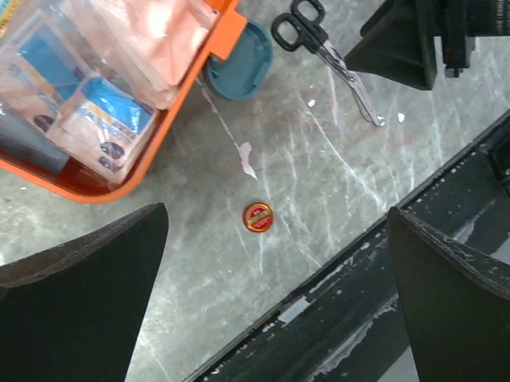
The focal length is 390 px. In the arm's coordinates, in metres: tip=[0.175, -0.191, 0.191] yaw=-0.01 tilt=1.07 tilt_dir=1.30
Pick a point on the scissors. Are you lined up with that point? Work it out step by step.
Scissors: at (312, 39)
Spot straight below the gripper: (185, 215)
Offset right in the picture ≈ 0.107 m
Offset up in the picture ≈ 0.167 m
Picture right, in the arm's axes = (cos(yaw), sin(yaw)) = (cos(-0.01), sin(-0.01)) = (1.000, -0.010)
Picture up, in the arm's axes = (-sin(yaw), cos(yaw)) = (0.010, 1.000)
Move = offset right × picture right + offset up × picture up = 0.107 × (1.000, -0.010) + 0.167 × (0.010, 1.000) = (0.109, 0.166) m
New position = tip + move = (0.175, -0.191) + (0.109, 0.166) = (0.284, -0.025) m
Distance to move = √(0.109² + 0.166²) = 0.199 m
Lined up (within 0.02 m)? 0.199 ≥ 0.02, so no
